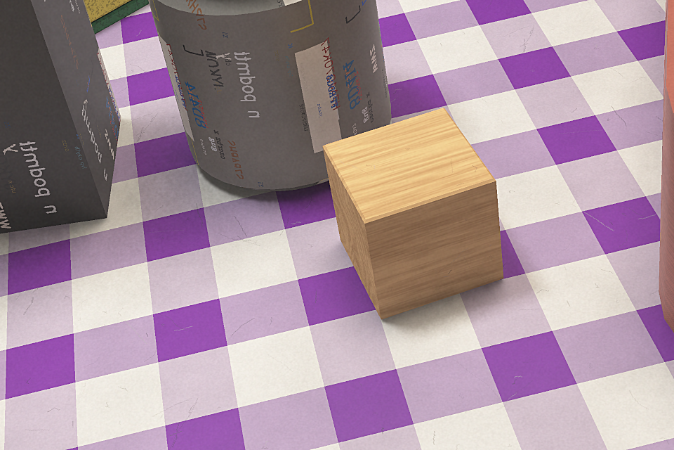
depth reading for the cube near 415,211 (centimetres) ... 39
depth of the spot at pixel 174,135 (centimetres) ... 51
the spot at pixel 508,178 range from camera (centimetres) ... 46
